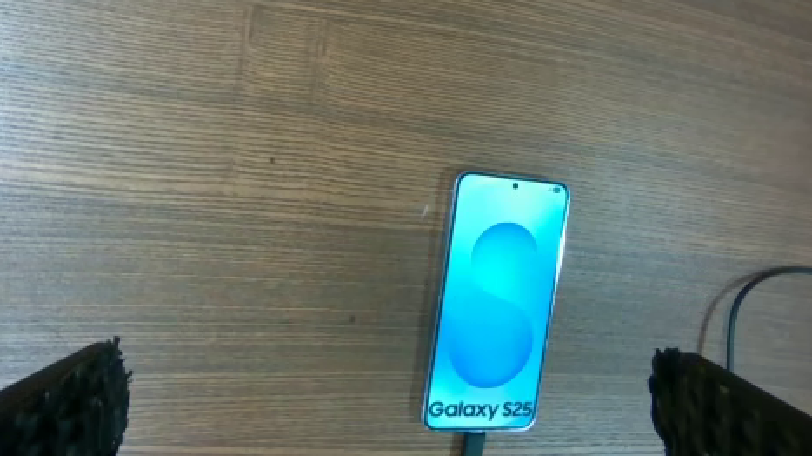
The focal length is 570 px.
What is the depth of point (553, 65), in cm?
32.3
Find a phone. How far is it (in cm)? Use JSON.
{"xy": [510, 211], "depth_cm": 31.2}
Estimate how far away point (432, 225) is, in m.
0.31
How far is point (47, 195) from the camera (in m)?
0.26
